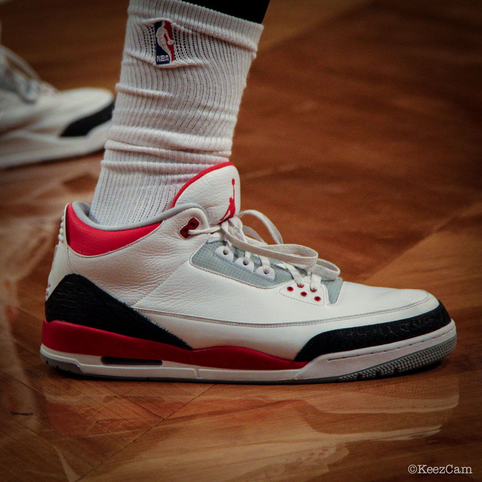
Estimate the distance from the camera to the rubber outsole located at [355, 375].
I'd say 698 mm.
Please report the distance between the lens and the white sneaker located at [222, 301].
It's about 695 mm away.
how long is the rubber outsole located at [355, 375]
I make the rubber outsole located at [355, 375] about 321 mm.
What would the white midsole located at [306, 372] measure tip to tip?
close to 323 mm
